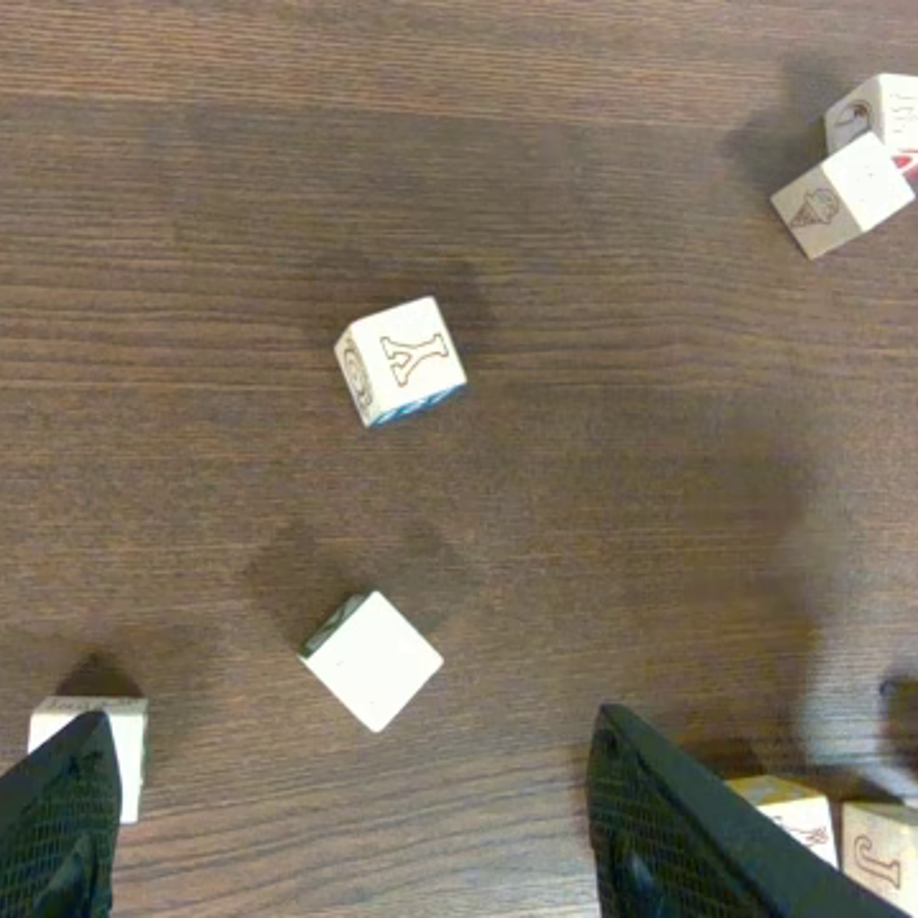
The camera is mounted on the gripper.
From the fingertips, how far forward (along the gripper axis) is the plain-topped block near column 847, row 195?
9.7 inches
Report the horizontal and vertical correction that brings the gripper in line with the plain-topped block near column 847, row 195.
7.1 inches right, then 1.1 inches up
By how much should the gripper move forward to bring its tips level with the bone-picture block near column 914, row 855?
4.8 inches
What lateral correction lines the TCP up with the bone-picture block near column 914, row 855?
7.5 inches right
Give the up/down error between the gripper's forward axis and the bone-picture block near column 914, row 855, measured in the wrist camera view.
6.7 inches down
